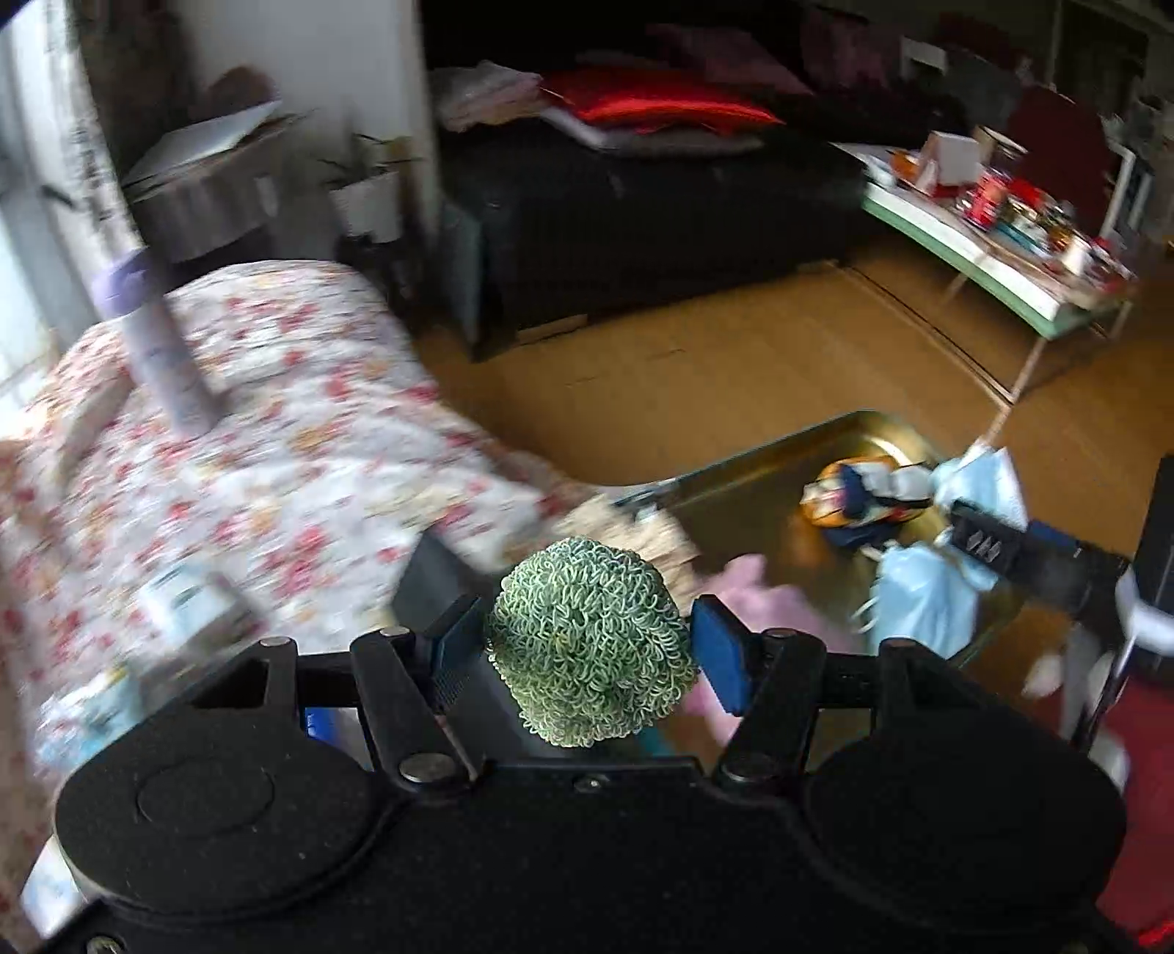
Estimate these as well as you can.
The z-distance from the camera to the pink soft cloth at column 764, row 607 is 25 cm.
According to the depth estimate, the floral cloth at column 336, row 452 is 38 cm from the camera.
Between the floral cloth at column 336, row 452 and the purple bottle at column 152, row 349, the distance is 19 cm.
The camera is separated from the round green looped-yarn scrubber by 12 cm.
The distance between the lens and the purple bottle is 33 cm.
